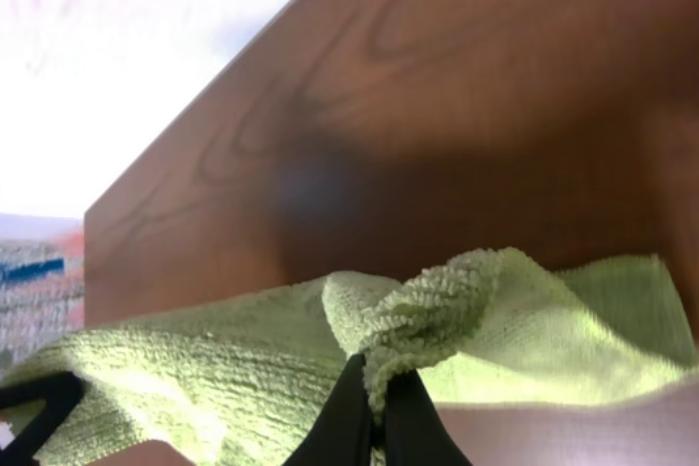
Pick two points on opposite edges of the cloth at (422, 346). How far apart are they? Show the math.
Physical size ≈ 29.3 cm
Opposite edges: (74, 409), (678, 301)
Size in pixels = √((678 - 74)² + (409 - 301)²) = 614 px
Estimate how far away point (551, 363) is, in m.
0.199
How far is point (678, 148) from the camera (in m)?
0.190
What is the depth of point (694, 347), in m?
0.179
